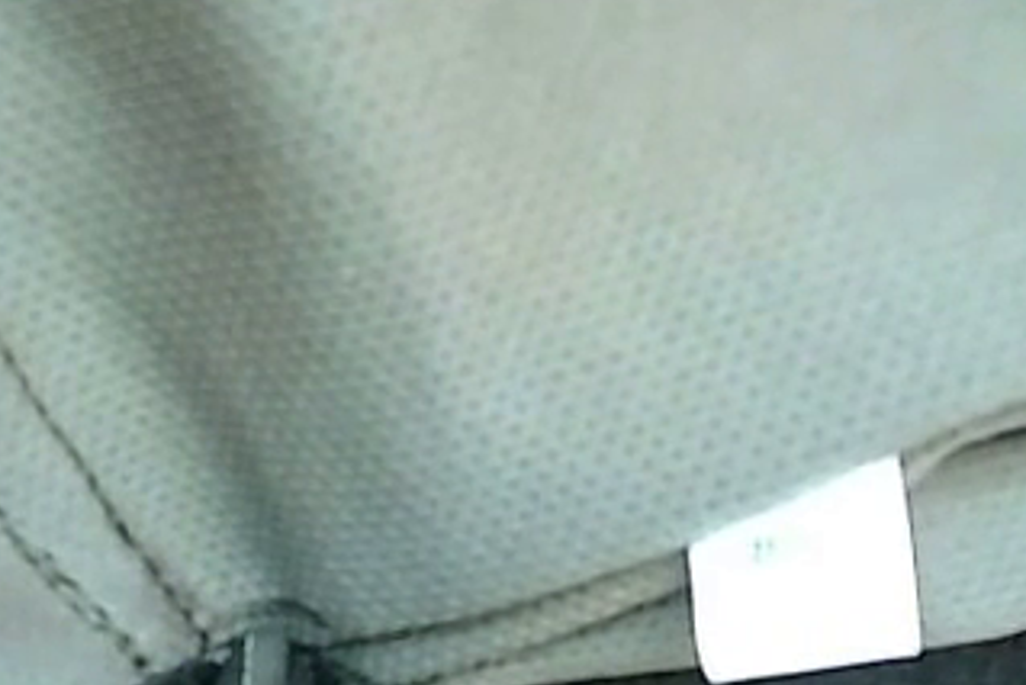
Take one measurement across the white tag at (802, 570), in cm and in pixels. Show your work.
Physical size ≈ 2.5 cm
Endpoints: (690, 587), (913, 555)
Size in pixels = √((913 - 690)² + (587 - 555)²) = 225 px
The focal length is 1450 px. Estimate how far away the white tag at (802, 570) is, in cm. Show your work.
Distance = focal length × physical size / size in pixels = 1450 × 2.5 / 225 = 16.1 cm
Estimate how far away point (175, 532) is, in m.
0.149
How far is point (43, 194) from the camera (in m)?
0.144
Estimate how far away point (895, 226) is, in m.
0.152
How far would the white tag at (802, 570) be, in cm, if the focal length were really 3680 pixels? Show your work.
Distance = focal length × physical size / size in pixels = 3680 × 2.5 / 225 = 40.9 cm
